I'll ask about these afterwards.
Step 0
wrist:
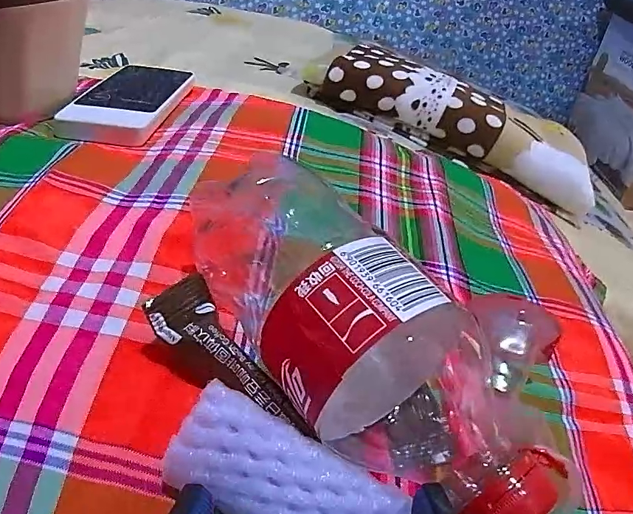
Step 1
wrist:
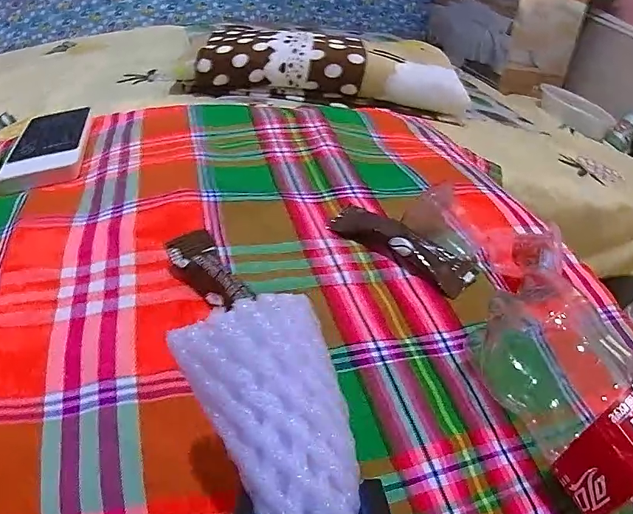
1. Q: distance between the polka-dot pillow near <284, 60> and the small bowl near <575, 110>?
779 millimeters
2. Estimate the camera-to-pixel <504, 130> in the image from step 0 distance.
651 millimeters
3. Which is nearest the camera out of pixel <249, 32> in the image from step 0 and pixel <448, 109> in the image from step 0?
Pixel <448, 109> in the image from step 0
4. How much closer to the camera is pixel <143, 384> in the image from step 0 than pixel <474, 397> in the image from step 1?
50 millimeters
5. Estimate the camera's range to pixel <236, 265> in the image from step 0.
142 millimeters
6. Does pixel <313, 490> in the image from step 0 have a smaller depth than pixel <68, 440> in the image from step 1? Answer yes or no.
Yes
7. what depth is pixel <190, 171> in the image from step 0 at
251 millimeters
